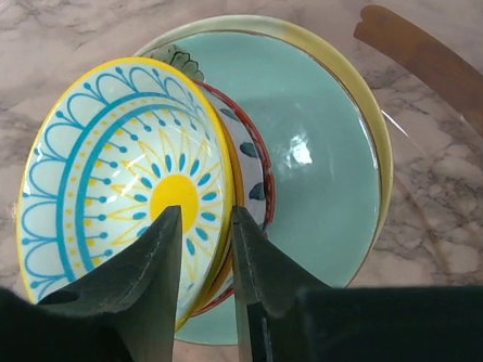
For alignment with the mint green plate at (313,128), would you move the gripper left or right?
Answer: right
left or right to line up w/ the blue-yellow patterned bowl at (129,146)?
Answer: left
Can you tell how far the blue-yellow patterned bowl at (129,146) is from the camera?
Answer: around 204 mm
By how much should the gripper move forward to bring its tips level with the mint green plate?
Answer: around 104 mm
